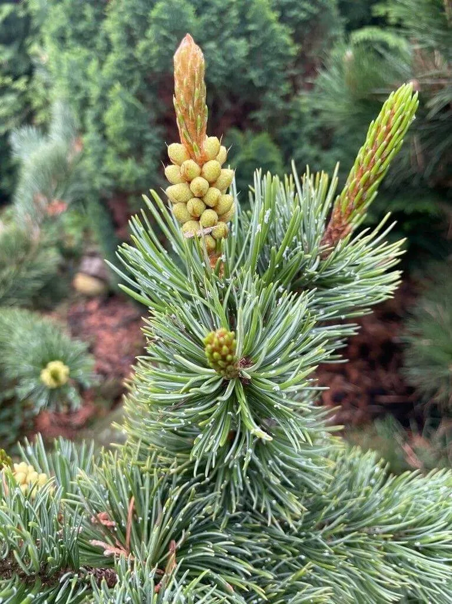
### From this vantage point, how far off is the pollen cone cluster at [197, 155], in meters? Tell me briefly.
0.241 meters, roughly.

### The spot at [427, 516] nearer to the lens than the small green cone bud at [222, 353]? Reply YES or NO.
NO

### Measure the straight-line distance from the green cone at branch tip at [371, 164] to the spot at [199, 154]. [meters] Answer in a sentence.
My estimate is 0.068 meters.

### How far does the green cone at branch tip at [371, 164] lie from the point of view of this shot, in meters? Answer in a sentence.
I'd say 0.262 meters.

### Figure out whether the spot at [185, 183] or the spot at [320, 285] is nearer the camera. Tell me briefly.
The spot at [185, 183], by the look of it.

